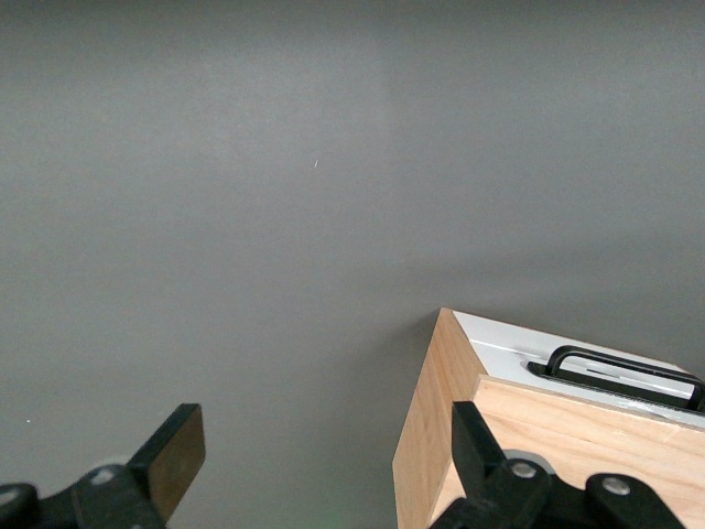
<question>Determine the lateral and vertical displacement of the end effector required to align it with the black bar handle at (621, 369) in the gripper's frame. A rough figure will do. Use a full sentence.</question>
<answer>Aligning the claw with the black bar handle at (621, 369) in the tool frame takes 29 cm to the right and 7 cm down.</answer>
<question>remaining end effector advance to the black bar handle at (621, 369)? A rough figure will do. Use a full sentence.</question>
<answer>The axial distance from the jaws to the black bar handle at (621, 369) is 27 cm.</answer>
